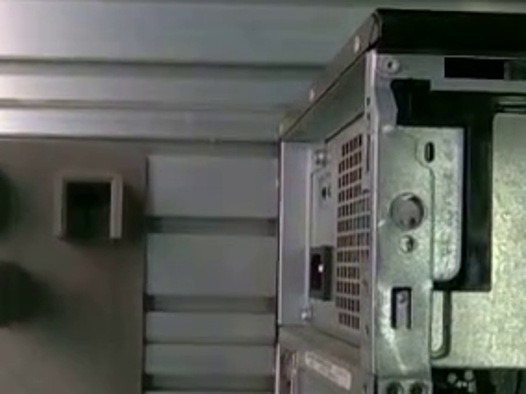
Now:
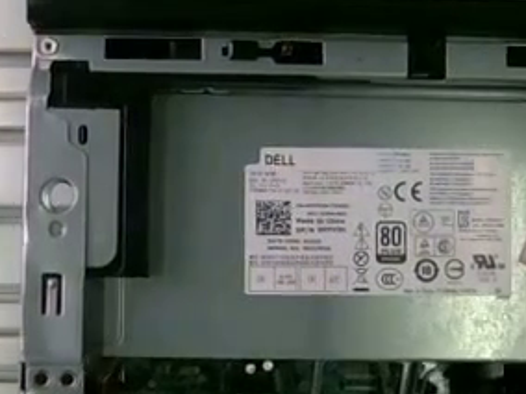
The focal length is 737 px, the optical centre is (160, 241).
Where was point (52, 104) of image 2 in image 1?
[400, 122]
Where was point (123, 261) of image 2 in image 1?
[468, 276]
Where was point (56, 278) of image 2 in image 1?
[406, 292]
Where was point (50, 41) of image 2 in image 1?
[392, 60]
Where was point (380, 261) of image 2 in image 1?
out of view
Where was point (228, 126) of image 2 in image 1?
out of view
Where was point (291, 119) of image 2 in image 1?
out of view
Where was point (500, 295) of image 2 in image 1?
out of view
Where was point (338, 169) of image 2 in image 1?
out of view
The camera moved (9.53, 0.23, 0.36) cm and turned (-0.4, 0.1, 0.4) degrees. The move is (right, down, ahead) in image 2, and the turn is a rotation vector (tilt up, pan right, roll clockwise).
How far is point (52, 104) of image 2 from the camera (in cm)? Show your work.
Match in image 1: (400, 122)
Lens distortion: small
With the camera's turn undone = (400, 122) rotated by (0.4, -0.1, -0.4) degrees = (398, 115)
Shift in x = 398 - 52 = 346 px
Pixels from centre = 398 - 160 = 238 px
Depth = (focal length * move right - pixels from centre * move ahead) / shift = (737 * 9.53 - 238 * 0.36) / 346 = (7023.61 - 85.68) / 346 = 6937.93 / 346 = 20.1 cm
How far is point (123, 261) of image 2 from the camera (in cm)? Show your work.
Match in image 1: (468, 276)
Lens distortion: small
With the camera's turn undone = (468, 276) rotated by (0.4, -0.1, -0.4) degrees = (467, 269)
Shift in x = 467 - 123 = 344 px
Pixels from centre = 467 - 160 = 307 px
Depth = (focal length * move right - pixels from centre * move ahead) / shift = (737 * 9.53 - 307 * 0.36) / 344 = (7023.61 - 110.52) / 344 = 6913.09 / 344 = 20.1 cm
